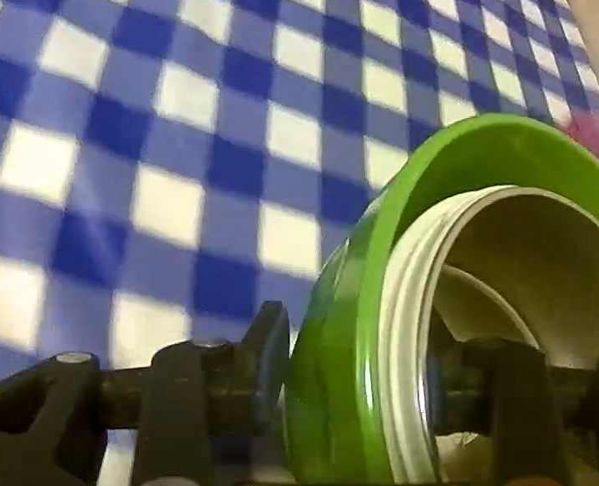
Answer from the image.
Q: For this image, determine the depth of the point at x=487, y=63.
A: 40.7 cm
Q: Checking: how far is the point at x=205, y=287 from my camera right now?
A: 23.7 cm
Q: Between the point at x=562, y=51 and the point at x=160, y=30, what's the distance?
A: 36.0 cm
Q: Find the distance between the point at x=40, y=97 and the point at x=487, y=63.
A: 30.3 cm
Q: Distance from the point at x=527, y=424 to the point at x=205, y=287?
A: 17.1 cm
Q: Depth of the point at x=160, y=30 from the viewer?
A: 27.6 cm
